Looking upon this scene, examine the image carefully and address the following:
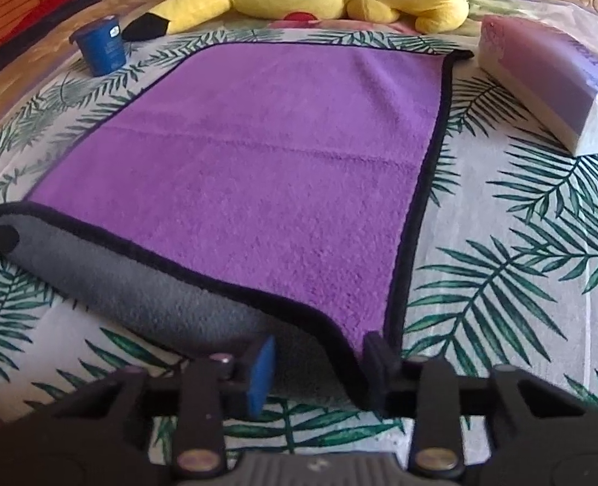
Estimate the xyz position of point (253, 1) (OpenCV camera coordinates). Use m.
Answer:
(-0.067, -0.334, 0.489)

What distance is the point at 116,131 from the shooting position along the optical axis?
31.3 cm

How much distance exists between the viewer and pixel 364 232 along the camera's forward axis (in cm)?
20.8

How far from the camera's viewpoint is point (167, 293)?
175 mm

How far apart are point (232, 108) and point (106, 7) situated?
0.633m

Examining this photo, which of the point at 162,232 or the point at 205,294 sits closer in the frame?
the point at 205,294

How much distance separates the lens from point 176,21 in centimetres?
48.9

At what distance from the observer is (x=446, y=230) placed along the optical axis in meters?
0.208

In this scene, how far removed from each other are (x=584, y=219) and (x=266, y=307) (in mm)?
196

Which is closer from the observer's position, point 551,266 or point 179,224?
point 551,266

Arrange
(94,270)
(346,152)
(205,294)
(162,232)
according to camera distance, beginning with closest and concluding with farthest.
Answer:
(205,294), (94,270), (162,232), (346,152)

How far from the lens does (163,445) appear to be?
142mm

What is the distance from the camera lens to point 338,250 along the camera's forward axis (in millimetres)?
203

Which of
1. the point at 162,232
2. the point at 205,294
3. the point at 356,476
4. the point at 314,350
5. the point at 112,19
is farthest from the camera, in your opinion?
the point at 112,19

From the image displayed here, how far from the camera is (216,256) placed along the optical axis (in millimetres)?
210

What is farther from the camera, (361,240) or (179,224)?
(179,224)

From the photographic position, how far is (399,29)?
1.550ft

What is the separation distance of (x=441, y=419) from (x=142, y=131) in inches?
12.24

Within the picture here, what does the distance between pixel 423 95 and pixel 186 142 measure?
18.6cm

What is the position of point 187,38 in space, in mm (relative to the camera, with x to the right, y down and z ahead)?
(-149, -269, 472)

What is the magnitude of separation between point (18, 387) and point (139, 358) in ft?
0.248

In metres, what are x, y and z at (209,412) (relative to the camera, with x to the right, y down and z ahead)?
(-0.017, 0.031, 0.070)
